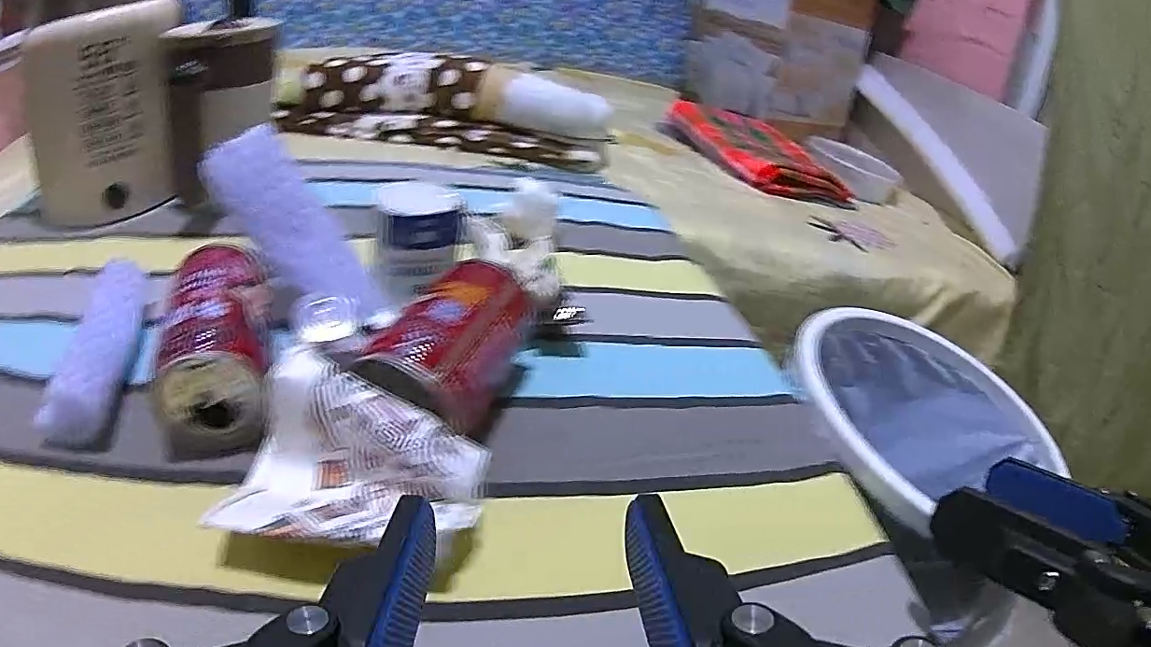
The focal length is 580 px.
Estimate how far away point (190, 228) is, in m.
0.338
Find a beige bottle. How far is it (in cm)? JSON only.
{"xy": [93, 118], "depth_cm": 28.1}
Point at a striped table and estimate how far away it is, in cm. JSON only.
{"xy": [74, 518], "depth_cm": 15.8}
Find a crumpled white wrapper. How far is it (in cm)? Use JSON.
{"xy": [354, 453], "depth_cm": 18.3}
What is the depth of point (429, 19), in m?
1.245
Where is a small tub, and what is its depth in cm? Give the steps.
Position in the image: (419, 237)
Endpoints: (377, 241), (459, 240)
Apparent span = √((459 − 377)² + (241 − 240)²) = 82 px
Actual span ≈ 4.1 cm
Distance from the camera = focal length × actual span / apparent span = 580 × 4.1 / 82 = 29.0 cm
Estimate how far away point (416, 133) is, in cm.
75.5
